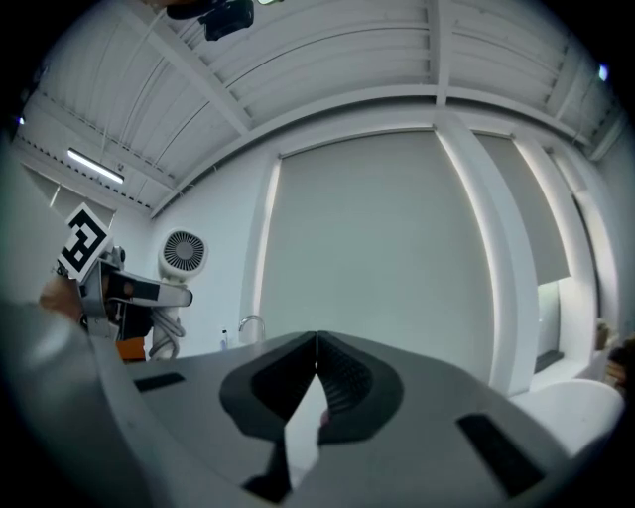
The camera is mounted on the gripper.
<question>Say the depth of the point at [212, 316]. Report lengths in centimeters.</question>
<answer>92.8</answer>
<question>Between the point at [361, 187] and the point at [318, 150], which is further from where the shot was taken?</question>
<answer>point at [318, 150]</answer>
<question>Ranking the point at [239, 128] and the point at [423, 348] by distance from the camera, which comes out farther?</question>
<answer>point at [239, 128]</answer>
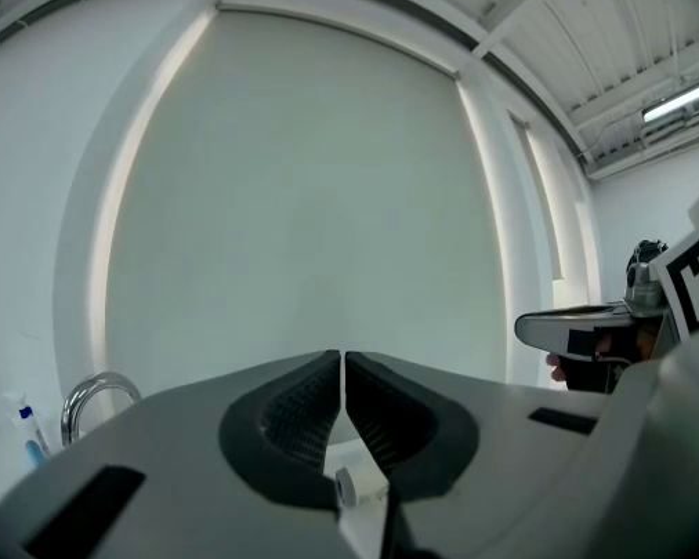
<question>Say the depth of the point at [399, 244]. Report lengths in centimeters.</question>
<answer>65.8</answer>
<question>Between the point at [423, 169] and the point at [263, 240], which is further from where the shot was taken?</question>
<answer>point at [423, 169]</answer>
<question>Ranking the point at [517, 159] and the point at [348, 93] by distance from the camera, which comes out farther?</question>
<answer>point at [517, 159]</answer>
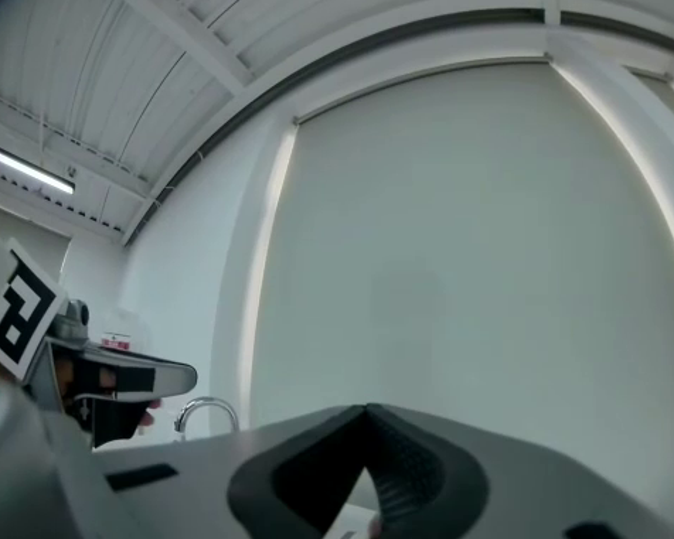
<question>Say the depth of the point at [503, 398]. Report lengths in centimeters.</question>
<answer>33.5</answer>
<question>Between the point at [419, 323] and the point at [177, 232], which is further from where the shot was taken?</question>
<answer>point at [177, 232]</answer>
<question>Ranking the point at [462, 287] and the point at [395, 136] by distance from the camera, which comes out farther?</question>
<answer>point at [395, 136]</answer>
